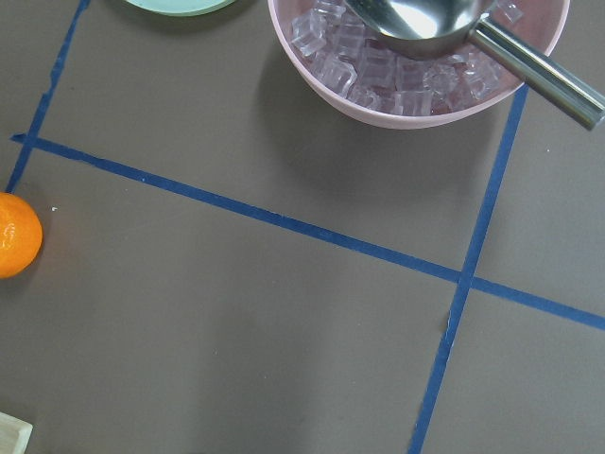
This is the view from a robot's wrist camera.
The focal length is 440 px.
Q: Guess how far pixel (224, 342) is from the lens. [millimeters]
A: 365
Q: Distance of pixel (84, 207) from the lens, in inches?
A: 15.1
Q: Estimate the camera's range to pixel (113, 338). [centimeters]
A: 37.1
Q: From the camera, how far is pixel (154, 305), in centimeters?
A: 37.2
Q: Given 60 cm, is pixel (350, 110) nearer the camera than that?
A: Yep.
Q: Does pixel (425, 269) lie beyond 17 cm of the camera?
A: Yep.
